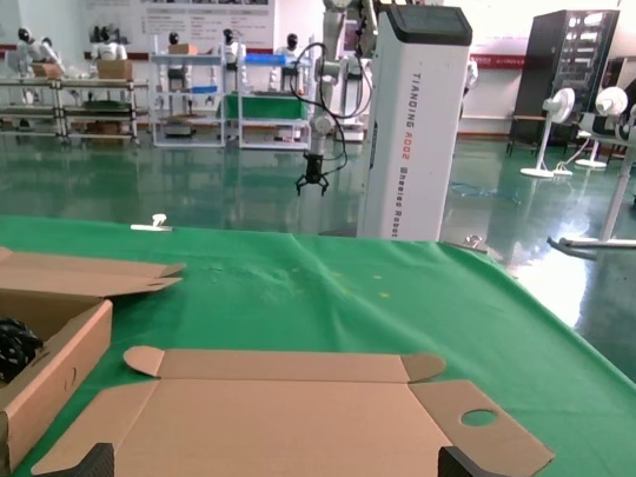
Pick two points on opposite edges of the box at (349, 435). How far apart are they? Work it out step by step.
Actual size ≈ 34.0 cm
Endpoints: (69, 428), (536, 440)
Apparent size = √((536 - 69)² + (440 - 428)²) = 467 px
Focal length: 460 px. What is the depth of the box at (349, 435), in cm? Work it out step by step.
Distance = focal length × actual size / apparent size = 460 × 34.0 / 467 = 33.5 cm
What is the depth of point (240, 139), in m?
5.090
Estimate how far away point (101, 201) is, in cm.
346.1
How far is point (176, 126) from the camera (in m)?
5.451
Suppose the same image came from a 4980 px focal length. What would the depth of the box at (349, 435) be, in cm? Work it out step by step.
Distance = focal length × actual size / apparent size = 4980 × 34.0 / 467 = 362.6 cm
